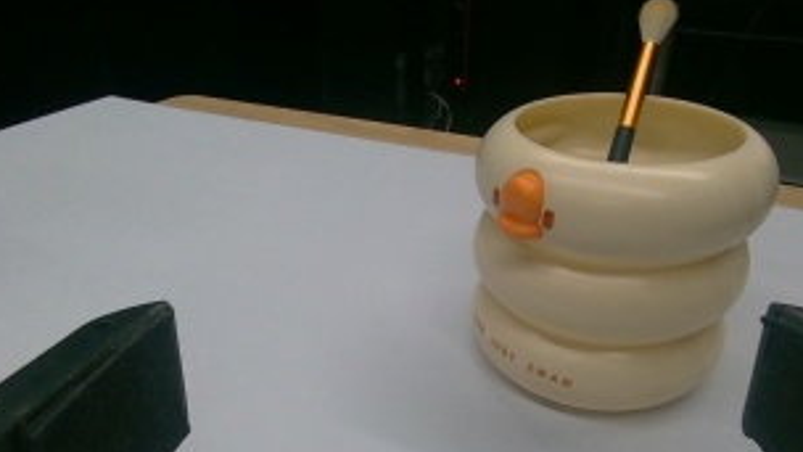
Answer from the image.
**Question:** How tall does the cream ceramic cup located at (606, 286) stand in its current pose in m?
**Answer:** 0.100 metres.

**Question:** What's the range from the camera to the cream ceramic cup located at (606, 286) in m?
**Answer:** 0.187 metres.

